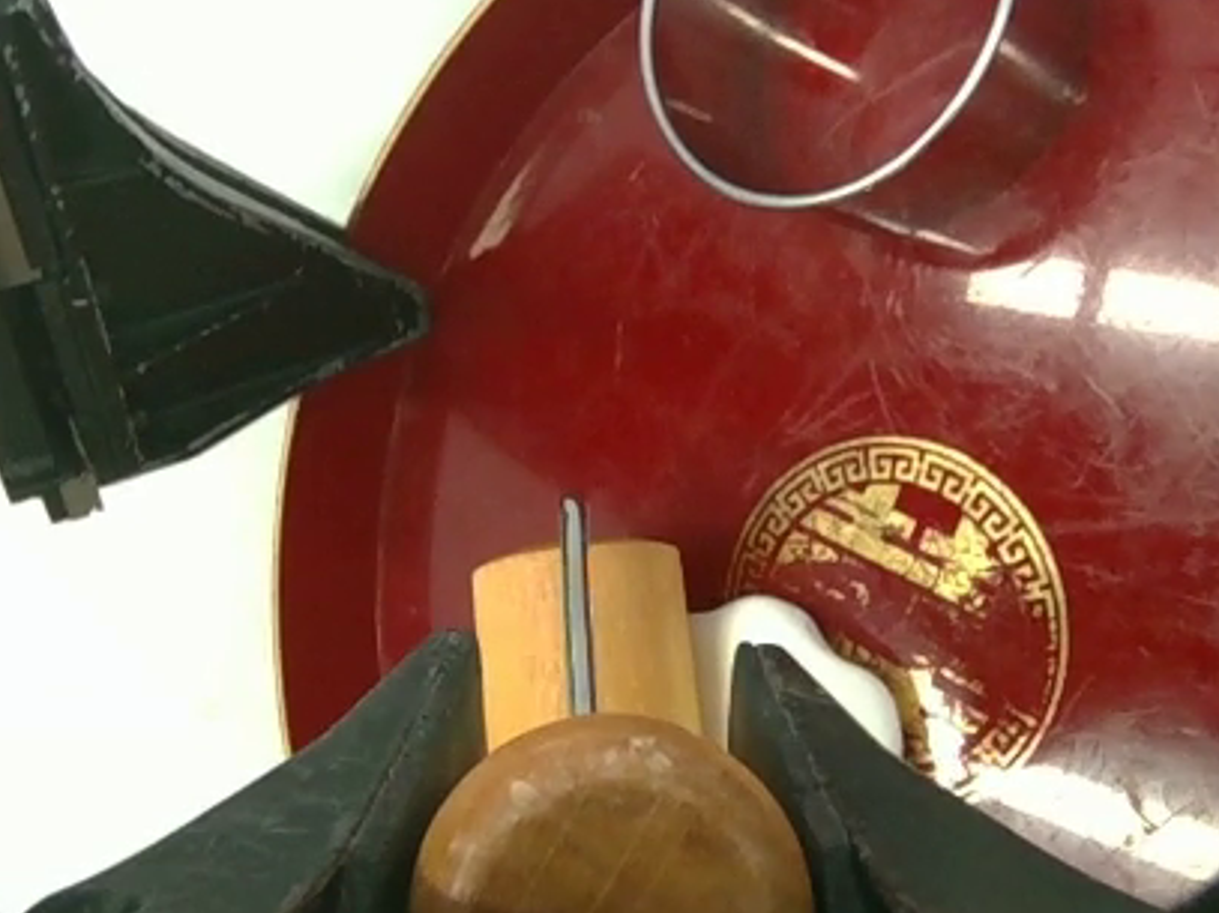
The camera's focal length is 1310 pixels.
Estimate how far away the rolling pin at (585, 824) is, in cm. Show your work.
True size ≈ 2.5 cm
Edge pixels: (450, 798), (803, 866)
Apparent size = √((803 - 450)² + (866 - 798)²) = 359 px
Depth = focal length × true size / apparent size = 1310 × 2.5 / 359 = 9.1 cm
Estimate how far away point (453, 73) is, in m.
0.28
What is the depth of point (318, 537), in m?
0.32
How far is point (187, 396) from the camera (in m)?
0.28
